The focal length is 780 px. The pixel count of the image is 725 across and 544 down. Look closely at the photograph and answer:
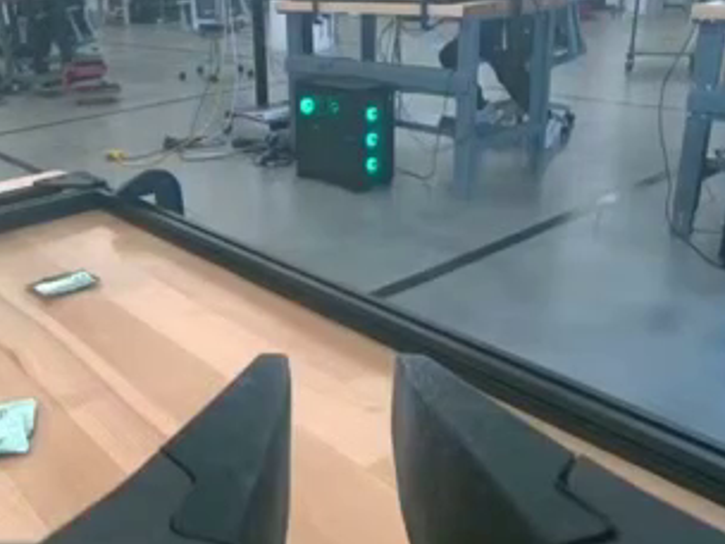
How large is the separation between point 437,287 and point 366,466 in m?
2.360

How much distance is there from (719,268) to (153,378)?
2.805m

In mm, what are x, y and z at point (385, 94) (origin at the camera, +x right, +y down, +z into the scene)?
(94, -818, 3607)

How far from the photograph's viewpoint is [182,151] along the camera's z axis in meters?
4.291

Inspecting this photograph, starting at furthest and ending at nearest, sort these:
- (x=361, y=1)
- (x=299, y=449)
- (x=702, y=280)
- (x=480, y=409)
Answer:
(x=361, y=1)
(x=702, y=280)
(x=299, y=449)
(x=480, y=409)

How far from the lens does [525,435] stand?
8.0 centimetres

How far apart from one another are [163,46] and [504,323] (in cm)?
328.6

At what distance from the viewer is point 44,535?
341 millimetres

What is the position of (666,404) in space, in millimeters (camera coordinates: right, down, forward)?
(759, 335, 2073)

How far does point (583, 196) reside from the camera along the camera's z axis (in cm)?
366.8

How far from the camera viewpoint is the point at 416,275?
112.42 inches

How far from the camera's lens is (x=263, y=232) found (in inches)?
128.32

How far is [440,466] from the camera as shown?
8.6 cm

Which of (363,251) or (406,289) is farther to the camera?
(363,251)

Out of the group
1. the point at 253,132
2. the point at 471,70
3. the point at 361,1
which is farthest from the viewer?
the point at 253,132

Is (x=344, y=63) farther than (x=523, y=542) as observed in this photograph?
Yes

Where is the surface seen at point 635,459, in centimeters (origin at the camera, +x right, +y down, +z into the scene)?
(13.4, 9.3, 40.5)

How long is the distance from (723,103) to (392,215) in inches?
52.43

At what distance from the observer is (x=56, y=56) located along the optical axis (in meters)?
4.508

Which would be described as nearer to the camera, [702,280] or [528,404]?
[528,404]

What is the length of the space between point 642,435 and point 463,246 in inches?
107.07

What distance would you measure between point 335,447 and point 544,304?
2.291 meters

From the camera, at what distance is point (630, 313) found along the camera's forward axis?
8.434 ft
